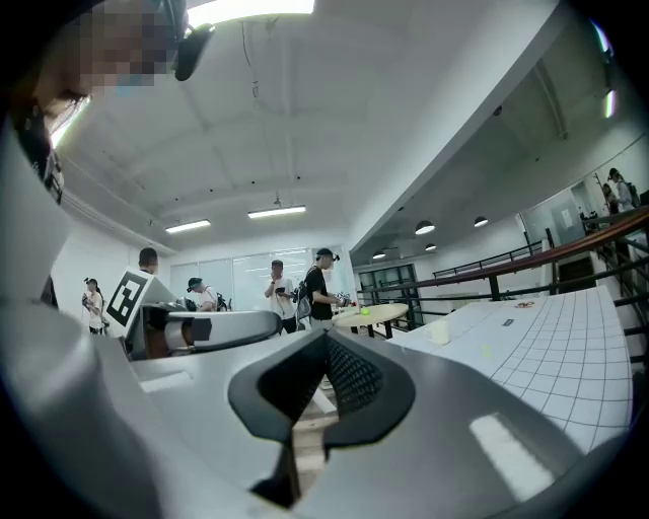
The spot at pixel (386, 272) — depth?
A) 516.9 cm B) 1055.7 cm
A
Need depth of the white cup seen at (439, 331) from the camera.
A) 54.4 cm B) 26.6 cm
A
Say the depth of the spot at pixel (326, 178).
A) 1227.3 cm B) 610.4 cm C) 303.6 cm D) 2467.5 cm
C
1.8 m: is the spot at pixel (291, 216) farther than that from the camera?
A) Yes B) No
A
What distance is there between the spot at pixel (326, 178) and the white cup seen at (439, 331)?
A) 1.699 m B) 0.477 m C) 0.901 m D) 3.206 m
D
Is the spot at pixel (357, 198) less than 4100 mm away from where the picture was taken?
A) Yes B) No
A
